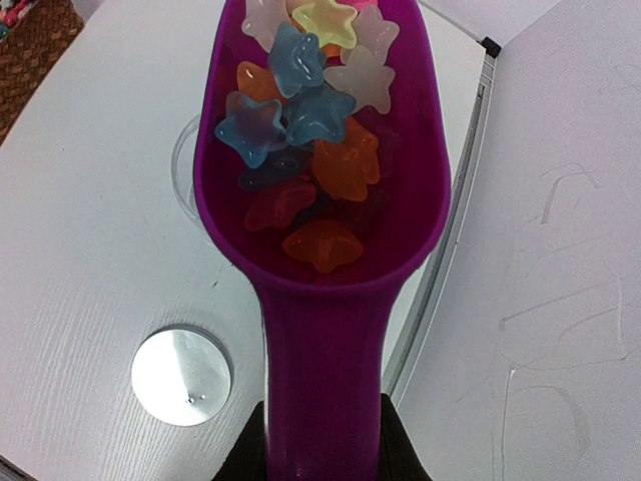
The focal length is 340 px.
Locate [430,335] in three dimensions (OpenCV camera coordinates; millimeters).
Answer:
(117, 94, 324)

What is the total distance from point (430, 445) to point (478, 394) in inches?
2.52

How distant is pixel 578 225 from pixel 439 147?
0.681 ft

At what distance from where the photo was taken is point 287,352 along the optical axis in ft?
0.20

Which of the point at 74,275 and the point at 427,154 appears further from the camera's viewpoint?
the point at 74,275

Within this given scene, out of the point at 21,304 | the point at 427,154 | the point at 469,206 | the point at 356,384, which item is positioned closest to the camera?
the point at 356,384

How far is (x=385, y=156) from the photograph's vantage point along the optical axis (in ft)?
0.30

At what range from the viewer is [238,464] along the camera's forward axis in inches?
2.56

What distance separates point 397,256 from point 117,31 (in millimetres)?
381

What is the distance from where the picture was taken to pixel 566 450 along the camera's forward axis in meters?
0.14

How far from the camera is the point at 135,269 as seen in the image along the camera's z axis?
26.1cm

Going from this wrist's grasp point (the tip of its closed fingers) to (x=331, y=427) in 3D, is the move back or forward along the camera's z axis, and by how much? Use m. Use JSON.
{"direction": "back", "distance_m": 0.034}

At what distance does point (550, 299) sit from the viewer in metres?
0.21

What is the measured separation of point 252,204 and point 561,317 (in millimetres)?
222

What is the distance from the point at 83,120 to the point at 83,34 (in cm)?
11.5

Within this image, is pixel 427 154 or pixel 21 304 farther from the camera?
pixel 21 304

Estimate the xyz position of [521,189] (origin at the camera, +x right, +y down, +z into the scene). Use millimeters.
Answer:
(195, -48, 282)

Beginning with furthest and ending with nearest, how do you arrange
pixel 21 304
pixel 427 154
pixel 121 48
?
pixel 121 48, pixel 21 304, pixel 427 154

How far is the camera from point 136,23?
0.935 feet

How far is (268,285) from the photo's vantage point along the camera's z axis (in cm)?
6.2

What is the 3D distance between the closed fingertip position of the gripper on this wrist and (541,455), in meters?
0.17

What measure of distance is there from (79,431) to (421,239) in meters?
0.33

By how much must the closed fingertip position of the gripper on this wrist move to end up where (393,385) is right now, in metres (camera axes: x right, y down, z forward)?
(0.078, 0.087, 0.214)

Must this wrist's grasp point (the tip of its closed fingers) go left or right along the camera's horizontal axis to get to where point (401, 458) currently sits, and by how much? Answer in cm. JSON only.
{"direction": "right", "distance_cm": 2.0}

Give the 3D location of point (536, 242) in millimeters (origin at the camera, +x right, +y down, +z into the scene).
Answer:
(182, 1, 241)

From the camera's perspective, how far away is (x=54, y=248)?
0.800 ft

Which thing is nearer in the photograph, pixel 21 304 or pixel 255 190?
pixel 255 190
